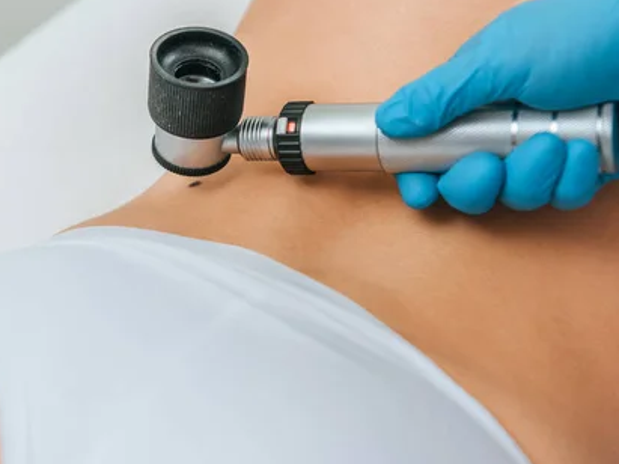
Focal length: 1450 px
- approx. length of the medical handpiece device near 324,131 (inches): 8
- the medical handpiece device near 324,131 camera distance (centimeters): 60
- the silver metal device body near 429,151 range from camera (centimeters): 60
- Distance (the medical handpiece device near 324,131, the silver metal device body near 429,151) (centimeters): 4
